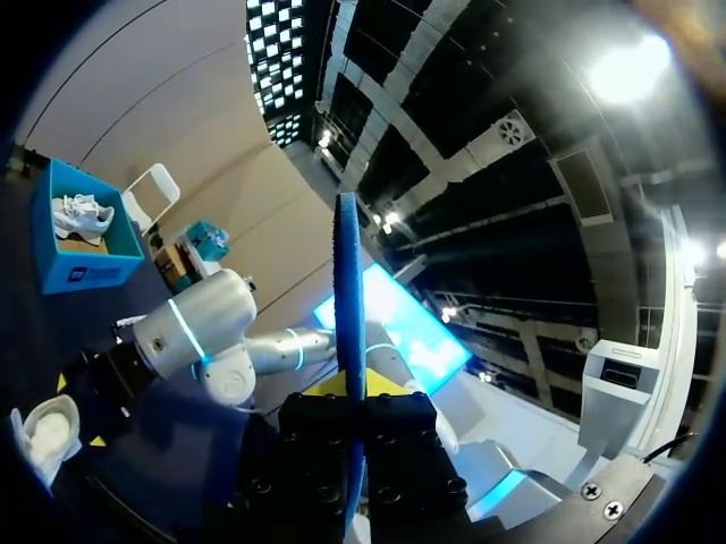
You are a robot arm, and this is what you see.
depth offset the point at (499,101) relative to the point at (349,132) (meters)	-3.42
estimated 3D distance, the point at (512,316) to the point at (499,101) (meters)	4.93
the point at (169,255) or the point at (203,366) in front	point at (203,366)
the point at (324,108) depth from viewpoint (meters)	5.96
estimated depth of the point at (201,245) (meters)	1.54
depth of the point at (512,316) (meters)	5.21
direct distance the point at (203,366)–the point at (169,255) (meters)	1.72
